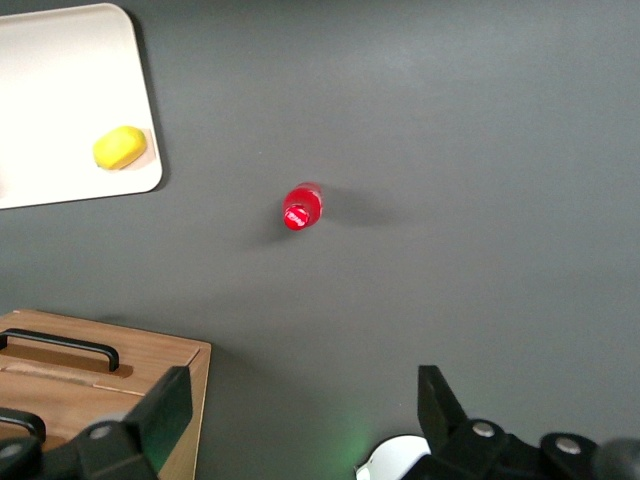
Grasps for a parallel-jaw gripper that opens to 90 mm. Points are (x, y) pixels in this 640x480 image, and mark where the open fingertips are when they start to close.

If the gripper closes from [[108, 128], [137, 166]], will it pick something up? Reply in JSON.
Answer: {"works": true}

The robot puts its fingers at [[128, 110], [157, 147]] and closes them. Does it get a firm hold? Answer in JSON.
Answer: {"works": false, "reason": "slips"}

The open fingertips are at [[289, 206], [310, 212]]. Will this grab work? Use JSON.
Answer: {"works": false, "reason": "too_narrow"}

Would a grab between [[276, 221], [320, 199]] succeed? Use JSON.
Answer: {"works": true}

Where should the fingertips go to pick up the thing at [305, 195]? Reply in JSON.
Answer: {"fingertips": [[276, 200], [323, 217]]}

